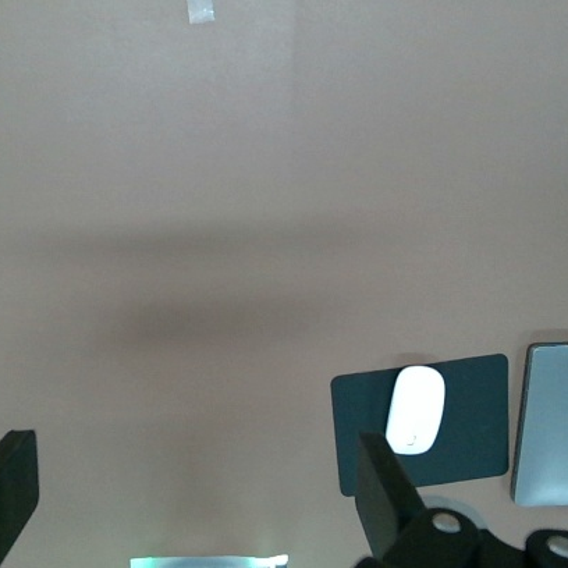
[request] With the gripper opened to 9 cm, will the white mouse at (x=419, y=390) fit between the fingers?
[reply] yes
